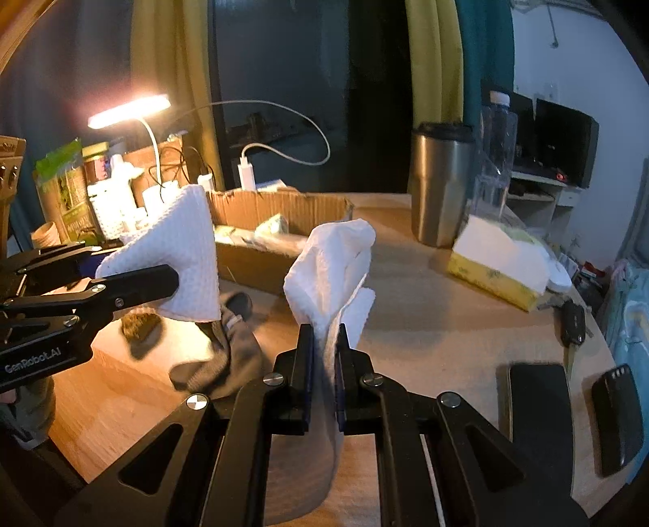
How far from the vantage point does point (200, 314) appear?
138 mm

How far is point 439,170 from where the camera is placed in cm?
26.1

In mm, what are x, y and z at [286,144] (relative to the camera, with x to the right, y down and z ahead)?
(-117, -420, 791)

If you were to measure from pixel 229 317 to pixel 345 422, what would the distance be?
0.176m

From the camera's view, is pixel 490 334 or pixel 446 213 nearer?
pixel 490 334

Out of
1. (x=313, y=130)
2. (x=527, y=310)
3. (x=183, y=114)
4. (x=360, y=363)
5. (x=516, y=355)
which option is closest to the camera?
(x=360, y=363)

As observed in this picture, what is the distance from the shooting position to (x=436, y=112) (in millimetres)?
667

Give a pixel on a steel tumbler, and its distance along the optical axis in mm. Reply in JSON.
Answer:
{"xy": [440, 186], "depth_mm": 274}

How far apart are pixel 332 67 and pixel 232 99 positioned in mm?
367

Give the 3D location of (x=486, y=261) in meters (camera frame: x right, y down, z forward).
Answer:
(0.177, -0.004, 0.225)

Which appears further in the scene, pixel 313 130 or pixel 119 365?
pixel 313 130

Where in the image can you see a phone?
[539,409]

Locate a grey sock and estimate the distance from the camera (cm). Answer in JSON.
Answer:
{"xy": [227, 356], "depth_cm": 19.3}

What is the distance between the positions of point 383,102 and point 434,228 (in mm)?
728

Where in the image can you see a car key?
[572,320]

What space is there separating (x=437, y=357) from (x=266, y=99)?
84.9cm

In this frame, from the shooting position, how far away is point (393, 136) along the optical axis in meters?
0.847

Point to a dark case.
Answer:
(619, 417)

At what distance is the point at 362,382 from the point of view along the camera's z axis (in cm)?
7.9

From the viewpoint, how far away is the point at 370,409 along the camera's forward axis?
0.228 feet

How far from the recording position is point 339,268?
14.1 centimetres

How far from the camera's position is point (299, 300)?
127 millimetres

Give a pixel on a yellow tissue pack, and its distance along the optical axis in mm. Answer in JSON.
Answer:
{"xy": [499, 263], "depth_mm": 216}
